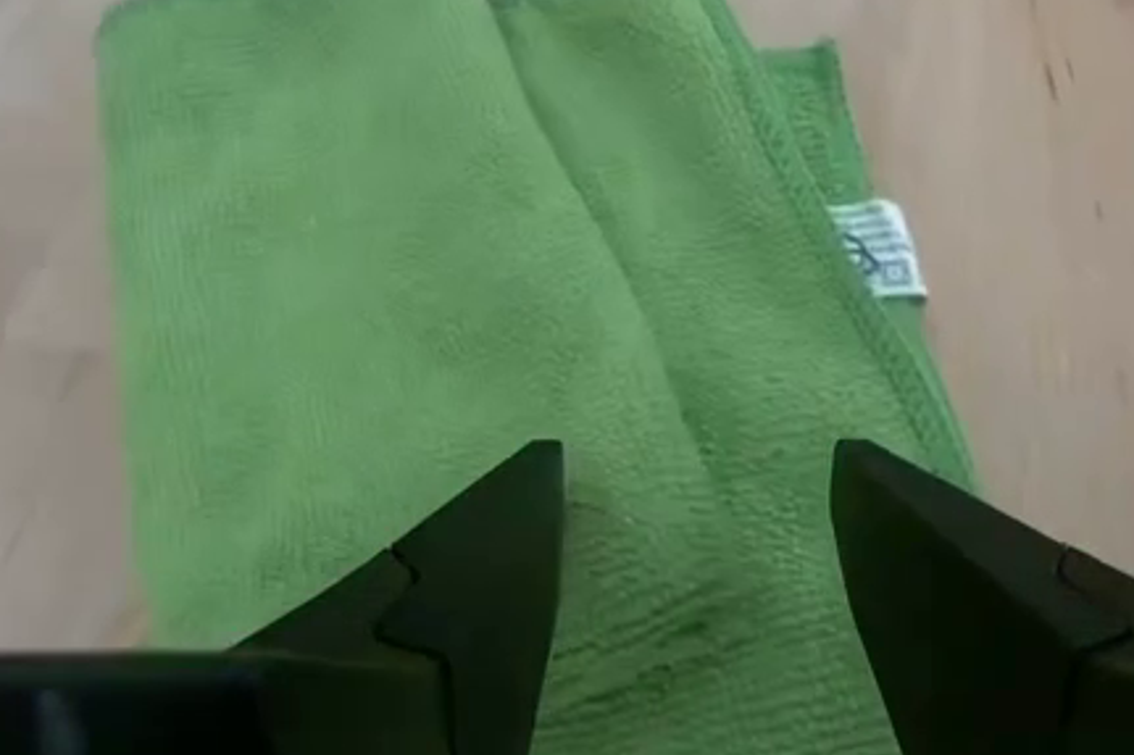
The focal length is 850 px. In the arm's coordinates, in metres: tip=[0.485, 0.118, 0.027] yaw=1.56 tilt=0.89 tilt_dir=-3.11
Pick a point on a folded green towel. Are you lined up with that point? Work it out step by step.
Folded green towel: pixel (506, 298)
Spot straight below the gripper: (709, 515)
Error right in the image: about -0.032 m
Error up in the image: about 0.037 m
Image right, in the arm's axes = (cos(yaw), sin(yaw)) = (cos(1.56), sin(1.56)) = (0.011, 1.000)
Image up, in the arm's axes = (-sin(yaw), cos(yaw)) = (-1.000, 0.011)
Move = error right * image right + error up * image up = -0.032 * (0.011, 1.000) + 0.037 * (-1.000, 0.011) = (-0.037, -0.032) m
Goal = tip + move = (0.485, 0.118) + (-0.037, -0.032) = (0.448, 0.086) m
Length of the move = sqrt((-0.037)^2 + (-0.032)^2) = 0.049 m
Lined up (within 0.02 m)? 0.049 >= 0.02, so no
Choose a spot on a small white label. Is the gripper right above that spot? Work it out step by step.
Small white label: pixel (880, 256)
Spot straight below the gripper: (709, 515)
Error right in the image: about 0.034 m
Error up in the image: about 0.050 m
Image right, in the arm's axes = (cos(yaw), sin(yaw)) = (cos(1.56), sin(1.56)) = (0.011, 1.000)
Image up, in the arm's axes = (-sin(yaw), cos(yaw)) = (-1.000, 0.011)
Move = error right * image right + error up * image up = 0.034 * (0.011, 1.000) + 0.050 * (-1.000, 0.011) = (-0.050, 0.035) m
Goal = tip + move = (0.485, 0.118) + (-0.050, 0.035) = (0.435, 0.153) m
Length of the move = sqrt((-0.050)^2 + 0.035^2) = 0.061 m
Lined up (within 0.02 m)? 0.061 >= 0.02, so no
